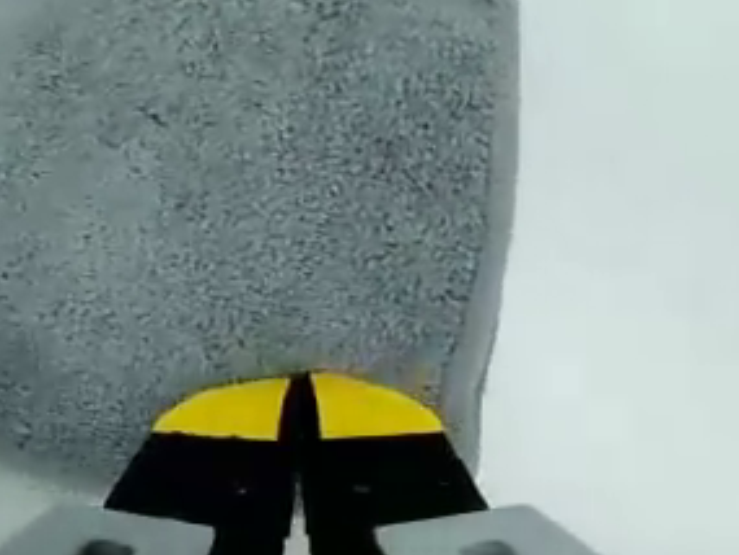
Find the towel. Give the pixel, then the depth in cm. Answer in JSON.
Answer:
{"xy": [102, 99], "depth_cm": 12.0}

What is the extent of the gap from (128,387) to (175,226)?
0.039 meters

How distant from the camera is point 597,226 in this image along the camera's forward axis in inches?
6.38

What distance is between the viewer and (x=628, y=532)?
0.153 meters

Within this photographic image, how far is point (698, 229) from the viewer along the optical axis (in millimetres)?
174

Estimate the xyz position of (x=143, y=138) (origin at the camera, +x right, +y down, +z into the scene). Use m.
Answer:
(-0.054, -0.032, 0.121)

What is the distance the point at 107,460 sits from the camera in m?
0.111

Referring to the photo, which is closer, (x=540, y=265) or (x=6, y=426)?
(x=6, y=426)

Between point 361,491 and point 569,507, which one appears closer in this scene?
point 361,491

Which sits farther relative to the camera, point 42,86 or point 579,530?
point 579,530

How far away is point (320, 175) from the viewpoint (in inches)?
5.15

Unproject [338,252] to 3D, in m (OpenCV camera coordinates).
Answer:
(-0.007, -0.006, 0.130)

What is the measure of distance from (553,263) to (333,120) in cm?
7.6

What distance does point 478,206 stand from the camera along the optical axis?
0.460ft

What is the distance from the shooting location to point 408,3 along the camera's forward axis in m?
0.144

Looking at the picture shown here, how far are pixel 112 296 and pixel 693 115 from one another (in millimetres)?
207

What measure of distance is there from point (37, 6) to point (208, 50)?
0.175 feet

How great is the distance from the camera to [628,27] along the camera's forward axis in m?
0.180
